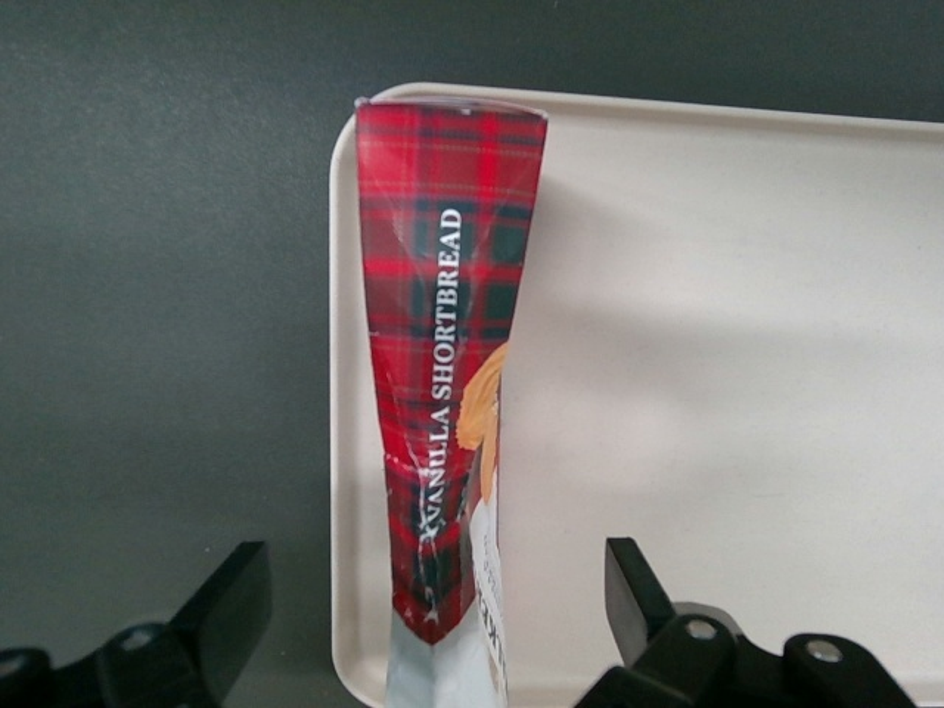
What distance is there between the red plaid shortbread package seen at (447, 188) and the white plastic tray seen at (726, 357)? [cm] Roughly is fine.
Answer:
17 cm
